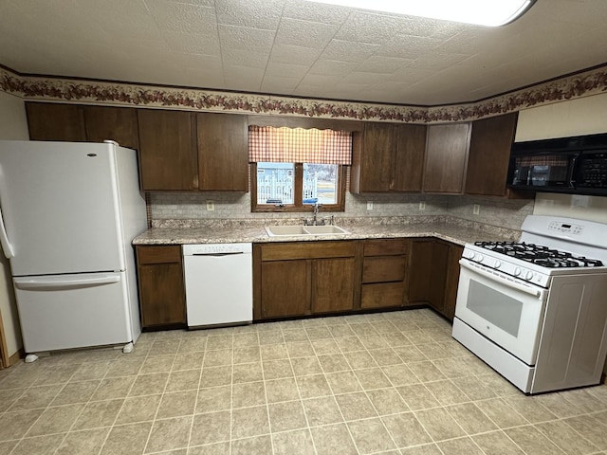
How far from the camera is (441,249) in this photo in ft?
10.4

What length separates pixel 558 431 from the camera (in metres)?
1.82

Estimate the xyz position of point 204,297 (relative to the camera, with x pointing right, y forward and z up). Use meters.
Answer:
(-0.95, 2.88, -0.67)

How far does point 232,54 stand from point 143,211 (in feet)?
5.85

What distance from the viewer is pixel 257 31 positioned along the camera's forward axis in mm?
1769

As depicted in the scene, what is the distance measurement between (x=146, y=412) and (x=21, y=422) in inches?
28.5

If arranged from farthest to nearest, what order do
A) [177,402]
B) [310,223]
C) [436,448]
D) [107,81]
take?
[310,223] > [107,81] > [177,402] > [436,448]

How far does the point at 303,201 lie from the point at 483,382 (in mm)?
2410

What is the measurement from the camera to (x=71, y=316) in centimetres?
244

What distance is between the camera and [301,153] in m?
3.35

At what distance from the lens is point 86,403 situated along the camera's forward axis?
2.00 metres

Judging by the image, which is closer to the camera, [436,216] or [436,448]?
[436,448]

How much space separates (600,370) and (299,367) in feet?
7.37

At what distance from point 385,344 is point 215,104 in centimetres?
283

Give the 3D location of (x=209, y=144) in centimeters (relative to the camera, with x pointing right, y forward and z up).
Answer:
(-93, 298, 82)

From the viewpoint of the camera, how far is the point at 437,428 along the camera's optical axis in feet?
6.01

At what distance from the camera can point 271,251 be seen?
116 inches

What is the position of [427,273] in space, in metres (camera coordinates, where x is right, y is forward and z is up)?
(1.38, 3.35, -0.51)

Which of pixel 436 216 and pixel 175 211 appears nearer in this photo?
pixel 175 211

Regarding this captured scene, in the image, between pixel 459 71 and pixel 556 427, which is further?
pixel 459 71

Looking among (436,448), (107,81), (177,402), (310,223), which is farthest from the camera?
(310,223)

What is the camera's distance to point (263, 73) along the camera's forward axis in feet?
8.19

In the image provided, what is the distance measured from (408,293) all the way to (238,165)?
7.58ft
